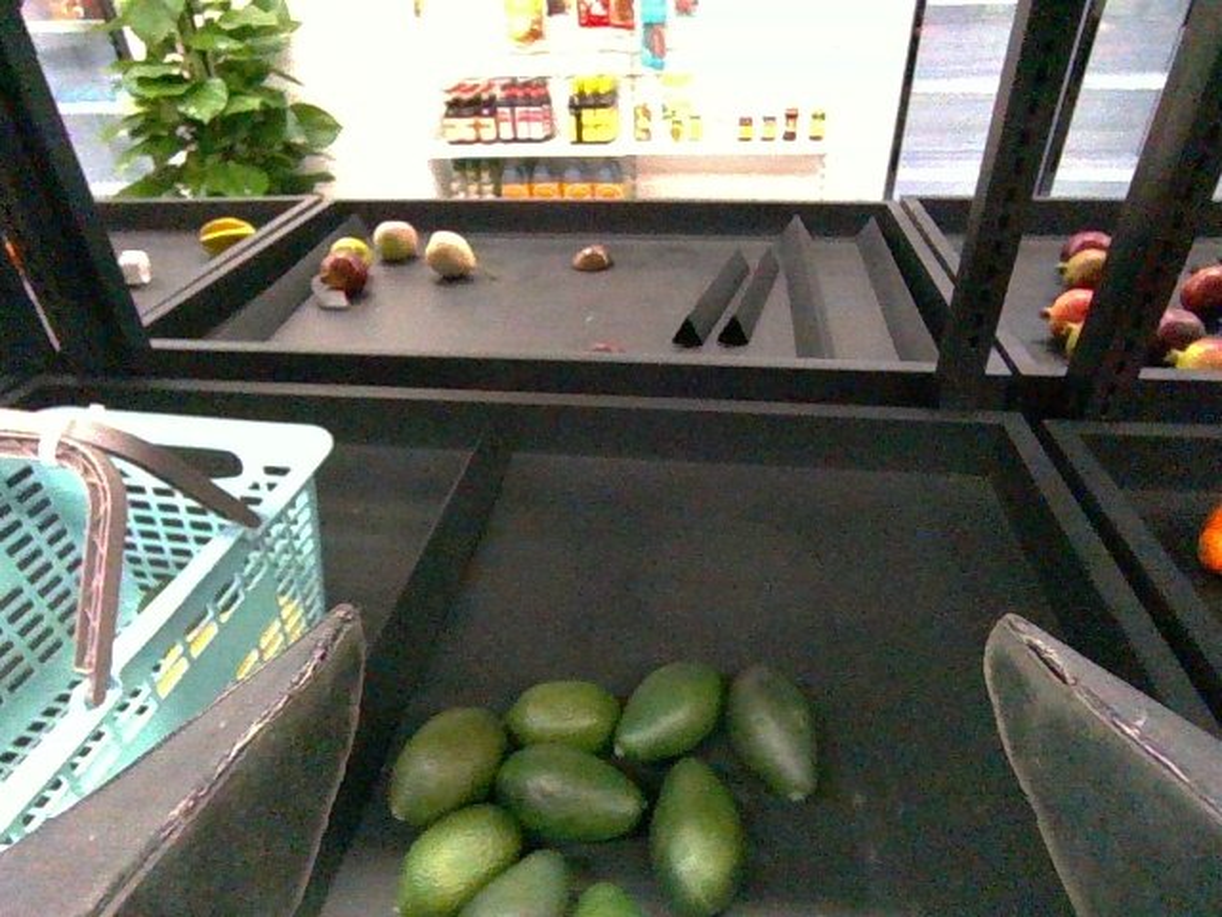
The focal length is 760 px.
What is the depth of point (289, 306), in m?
1.302
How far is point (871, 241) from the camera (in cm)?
140.6
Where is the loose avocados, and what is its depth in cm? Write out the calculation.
Pixel: (571, 786)
Endpoints: (501, 770), (637, 824)
Size in pixels = √((637 - 501)² + (824 - 770)²) = 146 px
True size ≈ 9.6 cm
Depth = focal length × true size / size in pixels = 760 × 9.6 / 146 = 50.0 cm
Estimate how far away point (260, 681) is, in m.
0.082
